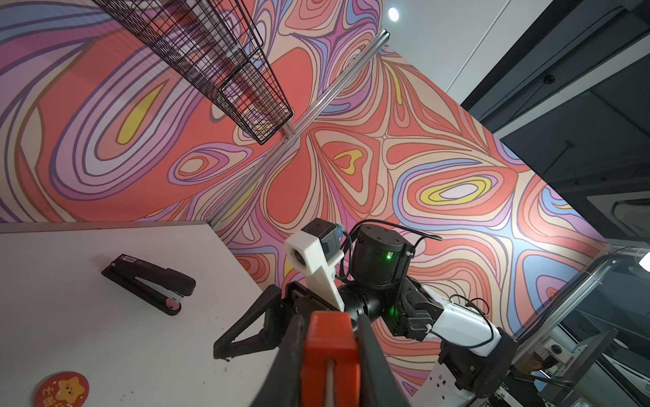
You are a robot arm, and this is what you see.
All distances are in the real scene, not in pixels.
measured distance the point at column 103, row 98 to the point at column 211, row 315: 45.8 centimeters.
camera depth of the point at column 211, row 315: 54.6 centimeters.
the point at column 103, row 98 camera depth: 37.4 centimeters.
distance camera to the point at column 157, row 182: 57.3 centimeters.
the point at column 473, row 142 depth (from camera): 80.0 centimeters.
